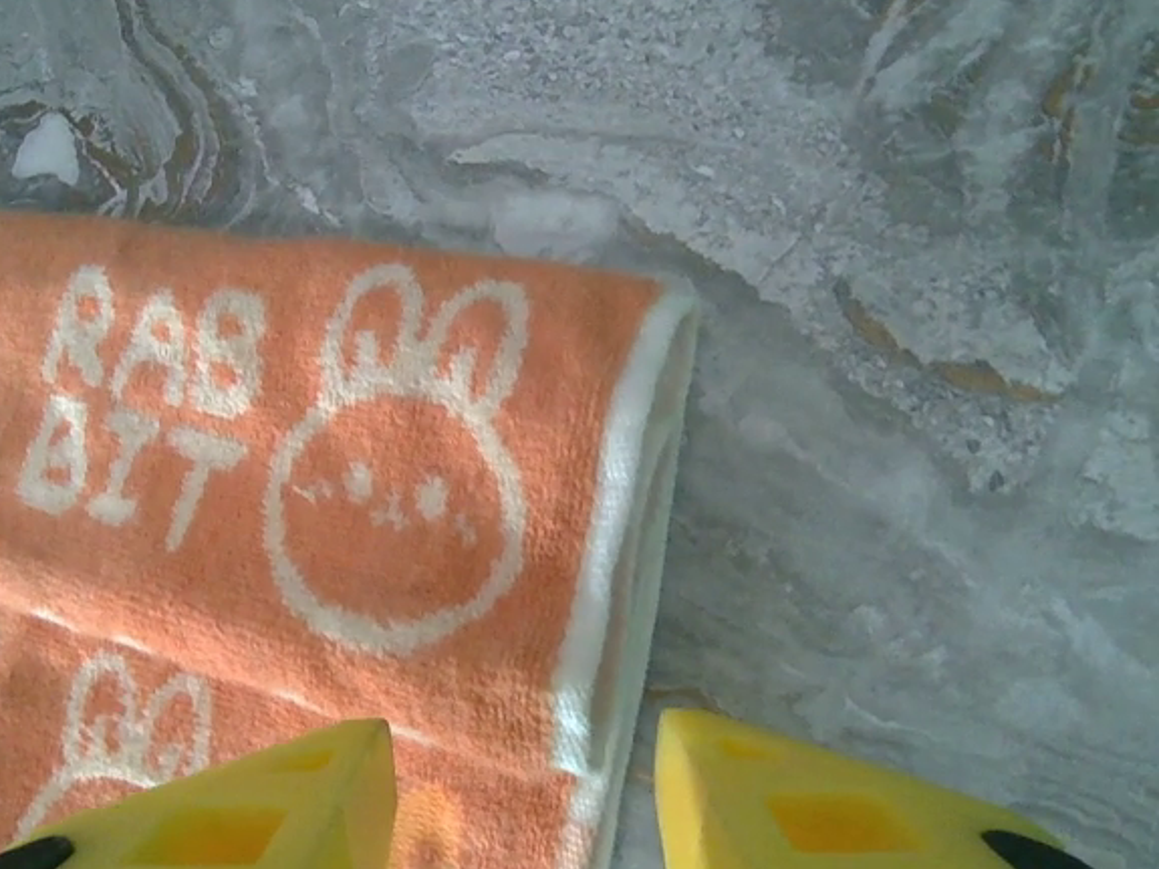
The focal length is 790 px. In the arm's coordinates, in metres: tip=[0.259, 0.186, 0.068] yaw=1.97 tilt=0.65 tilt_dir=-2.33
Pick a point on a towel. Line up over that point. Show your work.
Towel: at (273, 494)
Going straight down, the gripper lands at: (575, 714)
Gap right in the image: about -0.053 m
Gap up in the image: about 0.036 m
Image right, in the arm's axes = (cos(yaw), sin(yaw)) = (cos(1.97), sin(1.97)) = (-0.389, 0.921)
Image up, in the arm's axes = (-sin(yaw), cos(yaw)) = (-0.921, -0.389)
Move = gap right * image right + gap up * image up = -0.053 * (-0.389, 0.921) + 0.036 * (-0.921, -0.389) = (-0.013, -0.063) m
Goal = tip + move = (0.259, 0.186) + (-0.013, -0.063) = (0.246, 0.123) m
Length of the move = sqrt((-0.013)^2 + (-0.063)^2) = 0.064 m
Lined up to begin with (within 0.02 m)? 0.064 >= 0.02, so no
